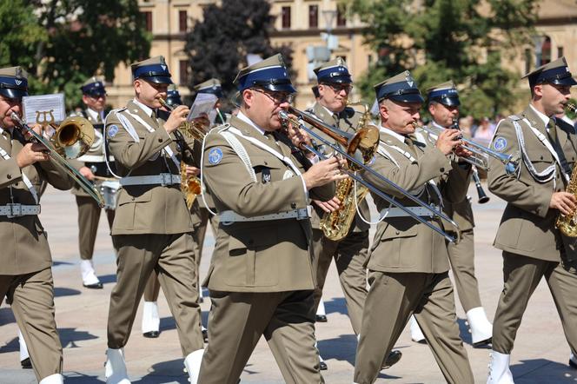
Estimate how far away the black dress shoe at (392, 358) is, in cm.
1249.4
